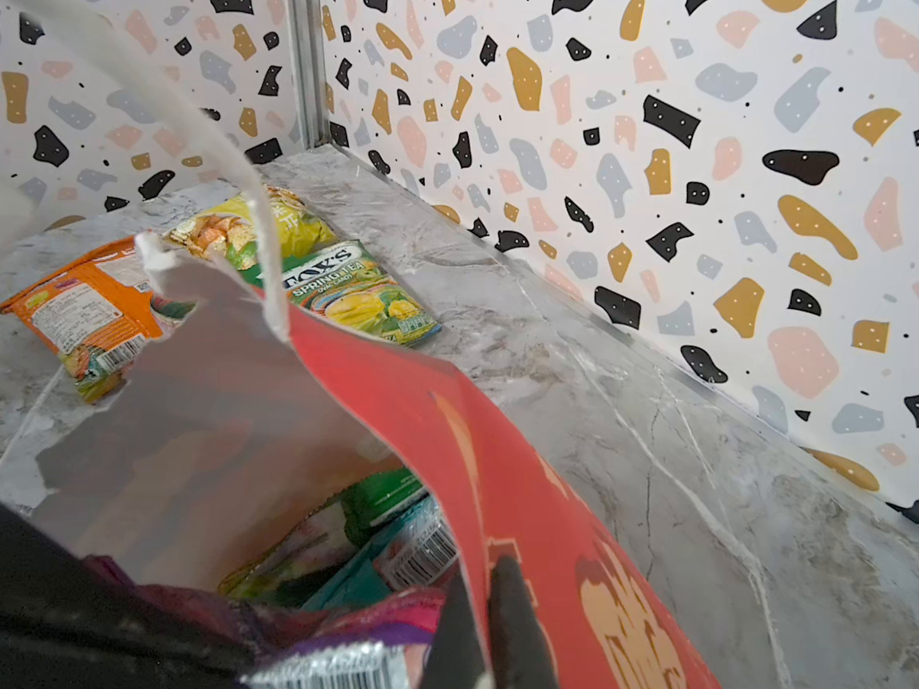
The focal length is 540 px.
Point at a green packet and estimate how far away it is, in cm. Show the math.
Location: (341, 286)
Opposite edges: (293, 258), (438, 323)
Apparent size = √((438 − 293)² + (323 − 258)²) = 159 px
Physical size ≈ 15.4 cm
Distance from the camera = focal length × physical size / apparent size = 540 × 15.4 / 159 = 52.3 cm
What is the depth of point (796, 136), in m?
0.401
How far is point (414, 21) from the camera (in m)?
0.617
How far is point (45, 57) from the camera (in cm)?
56.2
